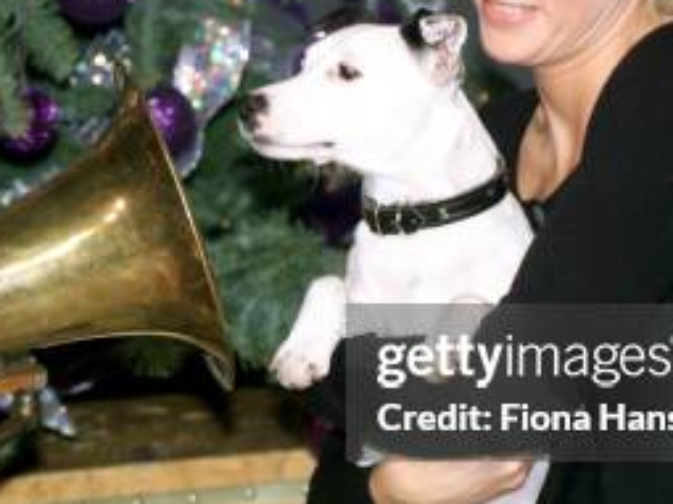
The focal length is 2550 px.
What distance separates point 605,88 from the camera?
2020 millimetres

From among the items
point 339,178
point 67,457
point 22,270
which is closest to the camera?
point 22,270

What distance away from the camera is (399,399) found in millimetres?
2088

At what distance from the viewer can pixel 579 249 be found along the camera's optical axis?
6.44 ft

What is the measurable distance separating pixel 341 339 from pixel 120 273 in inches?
7.9

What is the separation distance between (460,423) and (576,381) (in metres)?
0.11

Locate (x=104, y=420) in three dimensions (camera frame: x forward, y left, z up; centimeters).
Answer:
(316, 29, -21)

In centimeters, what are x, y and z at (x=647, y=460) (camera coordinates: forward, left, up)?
(206, -25, -17)

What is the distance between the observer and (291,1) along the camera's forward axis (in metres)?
3.03

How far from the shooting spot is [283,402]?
3.27m

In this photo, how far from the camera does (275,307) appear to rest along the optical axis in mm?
2873

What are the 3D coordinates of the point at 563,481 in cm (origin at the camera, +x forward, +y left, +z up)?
(209, -18, -19)

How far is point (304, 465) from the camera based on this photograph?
9.86 ft

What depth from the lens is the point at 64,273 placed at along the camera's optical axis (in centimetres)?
201

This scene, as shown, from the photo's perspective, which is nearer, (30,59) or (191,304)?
(191,304)

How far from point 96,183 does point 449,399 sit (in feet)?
1.09

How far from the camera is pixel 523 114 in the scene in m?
2.31

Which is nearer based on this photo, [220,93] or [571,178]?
[571,178]

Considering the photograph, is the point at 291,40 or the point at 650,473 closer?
the point at 650,473

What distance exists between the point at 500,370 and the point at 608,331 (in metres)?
0.09

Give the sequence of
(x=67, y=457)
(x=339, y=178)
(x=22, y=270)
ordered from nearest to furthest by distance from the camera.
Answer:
(x=22, y=270)
(x=339, y=178)
(x=67, y=457)

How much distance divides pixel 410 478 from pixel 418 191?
24cm

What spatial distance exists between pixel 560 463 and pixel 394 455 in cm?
14
